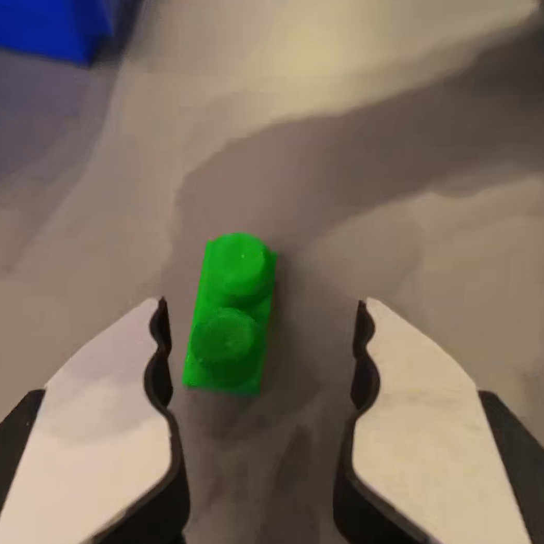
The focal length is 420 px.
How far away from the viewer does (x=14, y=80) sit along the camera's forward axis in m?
0.23

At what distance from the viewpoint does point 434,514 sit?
0.06m

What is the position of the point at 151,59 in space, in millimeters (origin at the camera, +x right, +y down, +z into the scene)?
(-65, -110, 244)

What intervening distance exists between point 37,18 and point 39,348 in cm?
15.0

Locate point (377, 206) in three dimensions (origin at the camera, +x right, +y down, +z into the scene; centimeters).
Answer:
(5.5, -3.1, 22.7)

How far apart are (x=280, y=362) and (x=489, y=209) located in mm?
143

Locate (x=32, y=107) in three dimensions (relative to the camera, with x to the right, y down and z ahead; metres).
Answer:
(-0.119, -0.079, 0.222)

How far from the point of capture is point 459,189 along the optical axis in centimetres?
23.8

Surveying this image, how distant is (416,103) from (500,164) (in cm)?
5.9

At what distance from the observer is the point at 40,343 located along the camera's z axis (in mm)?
176

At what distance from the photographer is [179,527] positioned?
0.07 meters

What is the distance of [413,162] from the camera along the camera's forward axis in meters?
0.24

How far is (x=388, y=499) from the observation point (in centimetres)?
6.3

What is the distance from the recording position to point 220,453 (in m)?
0.17

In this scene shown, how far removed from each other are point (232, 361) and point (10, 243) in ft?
0.40

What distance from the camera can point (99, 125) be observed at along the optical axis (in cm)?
22.3

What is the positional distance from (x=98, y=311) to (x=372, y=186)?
0.15 meters
